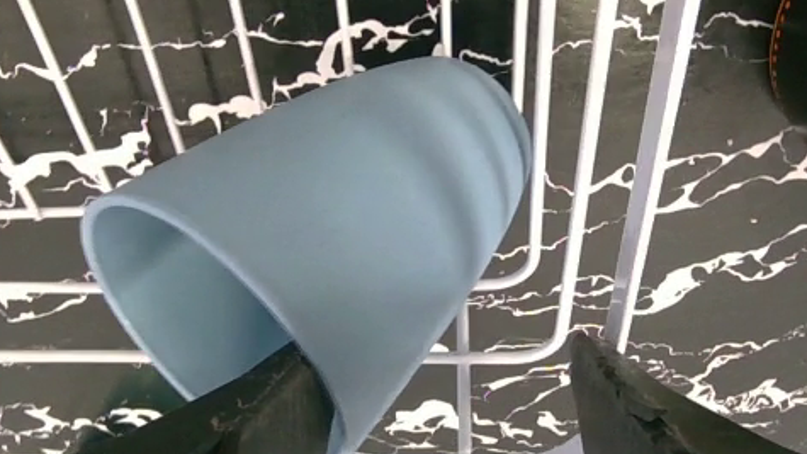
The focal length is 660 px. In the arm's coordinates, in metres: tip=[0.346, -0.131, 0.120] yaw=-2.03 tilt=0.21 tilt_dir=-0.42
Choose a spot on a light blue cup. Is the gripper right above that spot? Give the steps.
Light blue cup: pixel (337, 225)
Where the gripper would land: (458, 308)
Error right in the image: about -0.024 m
Error up in the image: about 0.031 m
Image right, in the arm's axes = (cos(yaw), sin(yaw)) = (cos(-2.03), sin(-2.03)) = (-0.443, -0.896)
Image up, in the arm's axes = (-sin(yaw), cos(yaw)) = (0.896, -0.443)
Move = error right * image right + error up * image up = -0.024 * (-0.443, -0.896) + 0.031 * (0.896, -0.443) = (0.038, 0.008) m
New position = tip + move = (0.346, -0.131) + (0.038, 0.008) = (0.384, -0.123) m
Length of the move = sqrt(0.038^2 + 0.008^2) = 0.039 m
Lined up (within 0.02 m)? 0.039 >= 0.02, so no
